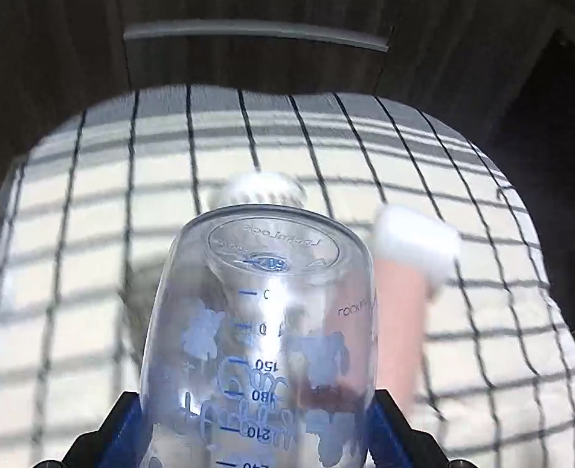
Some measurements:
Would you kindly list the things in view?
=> Clear bottle, pink container with white cap, white ribbed cap, blurry grey object, checked cloth, gripper tips
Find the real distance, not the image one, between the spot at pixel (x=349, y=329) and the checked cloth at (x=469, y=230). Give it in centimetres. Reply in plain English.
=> The distance of the spot at pixel (x=349, y=329) from the checked cloth at (x=469, y=230) is about 32.1cm.
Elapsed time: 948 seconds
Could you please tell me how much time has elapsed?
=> 948 seconds
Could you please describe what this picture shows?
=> A gripper holds a clear, upside-down bottle with blue printed markings above a white and grey checked cloth, with a pink container with a white cap and other blurry items behind it.
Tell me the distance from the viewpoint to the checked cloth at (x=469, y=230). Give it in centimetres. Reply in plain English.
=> The distance from the camera to the checked cloth at (x=469, y=230) is 36.4cm.
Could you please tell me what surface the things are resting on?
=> A white and grey checked cloth
